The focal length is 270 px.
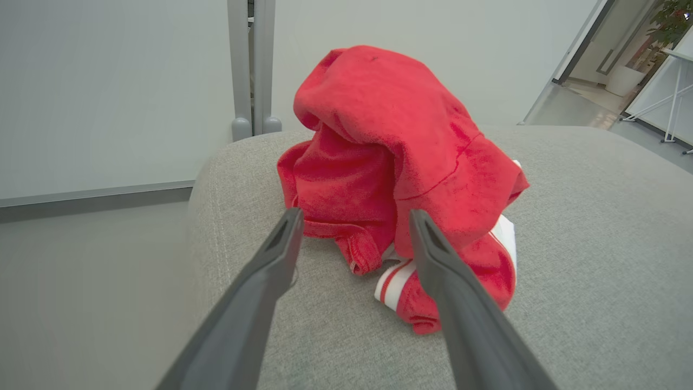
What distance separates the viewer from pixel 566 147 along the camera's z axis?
0.488 m

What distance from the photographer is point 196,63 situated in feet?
1.603

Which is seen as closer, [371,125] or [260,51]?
[371,125]

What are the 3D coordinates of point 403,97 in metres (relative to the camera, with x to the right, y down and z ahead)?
(0.033, -0.055, 0.151)

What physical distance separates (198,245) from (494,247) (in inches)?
9.91

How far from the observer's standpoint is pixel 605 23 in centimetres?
286.9

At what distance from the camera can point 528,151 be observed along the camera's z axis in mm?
432

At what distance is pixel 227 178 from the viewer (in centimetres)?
28.9

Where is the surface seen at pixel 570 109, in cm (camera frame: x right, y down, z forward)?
(238.0, -89.1, 275.8)

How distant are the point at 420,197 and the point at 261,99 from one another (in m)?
0.543

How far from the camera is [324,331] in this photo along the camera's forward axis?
0.173 metres

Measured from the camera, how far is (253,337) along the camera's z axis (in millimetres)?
66

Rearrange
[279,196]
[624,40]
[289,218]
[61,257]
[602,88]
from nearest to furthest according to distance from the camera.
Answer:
1. [289,218]
2. [279,196]
3. [61,257]
4. [624,40]
5. [602,88]

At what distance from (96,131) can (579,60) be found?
179.32 inches

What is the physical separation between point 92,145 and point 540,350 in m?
0.736

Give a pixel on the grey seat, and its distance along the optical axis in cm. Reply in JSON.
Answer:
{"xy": [596, 244], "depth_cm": 27.3}

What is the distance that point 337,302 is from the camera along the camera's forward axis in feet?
0.609

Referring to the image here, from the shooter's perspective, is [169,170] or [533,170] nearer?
[533,170]
